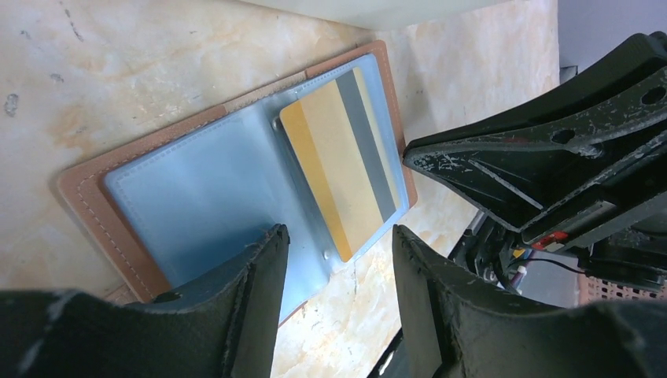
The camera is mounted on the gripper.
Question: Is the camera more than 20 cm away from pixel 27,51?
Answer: No

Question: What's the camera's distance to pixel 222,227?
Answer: 13.0 cm, roughly.

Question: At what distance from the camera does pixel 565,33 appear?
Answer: It's 50.5 cm away.

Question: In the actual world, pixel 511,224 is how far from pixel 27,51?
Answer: Roughly 22.3 cm in a straight line.

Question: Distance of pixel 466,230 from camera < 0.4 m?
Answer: Yes

